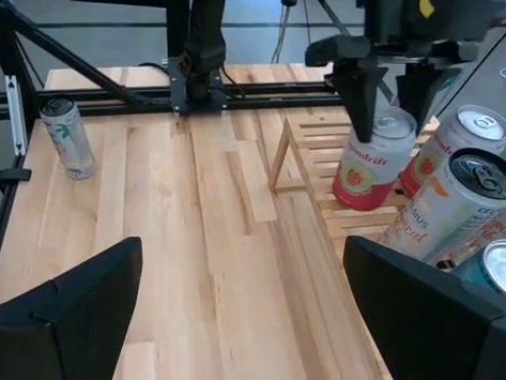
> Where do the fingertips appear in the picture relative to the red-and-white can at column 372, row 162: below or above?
Below.
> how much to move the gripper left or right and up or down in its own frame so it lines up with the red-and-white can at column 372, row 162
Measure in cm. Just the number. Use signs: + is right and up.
(15.7, -4.5)
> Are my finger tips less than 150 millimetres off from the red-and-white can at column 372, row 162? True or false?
False.
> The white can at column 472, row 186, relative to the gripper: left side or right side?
right
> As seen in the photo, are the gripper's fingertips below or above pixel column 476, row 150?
Below.
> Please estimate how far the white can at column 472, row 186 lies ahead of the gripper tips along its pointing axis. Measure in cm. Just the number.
15.6
